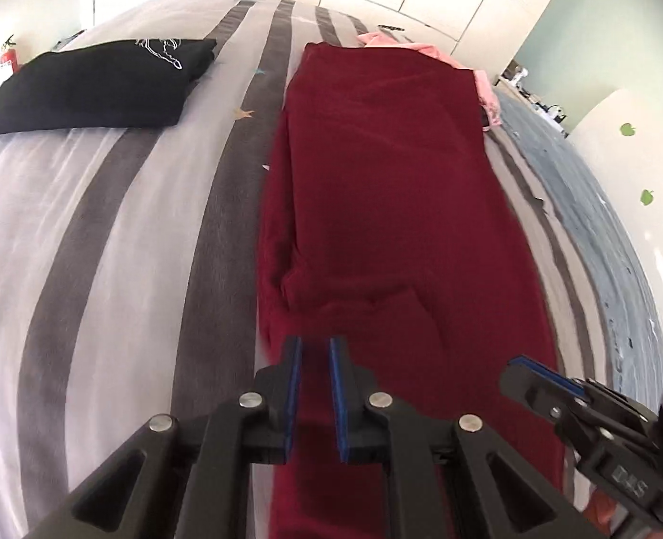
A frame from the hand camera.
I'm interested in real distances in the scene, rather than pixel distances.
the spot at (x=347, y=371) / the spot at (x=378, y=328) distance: 5.0 centimeters
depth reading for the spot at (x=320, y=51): 29.8 centimeters
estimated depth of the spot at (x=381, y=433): 6.8 centimeters
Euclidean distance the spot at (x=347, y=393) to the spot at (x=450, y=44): 179.8 centimeters
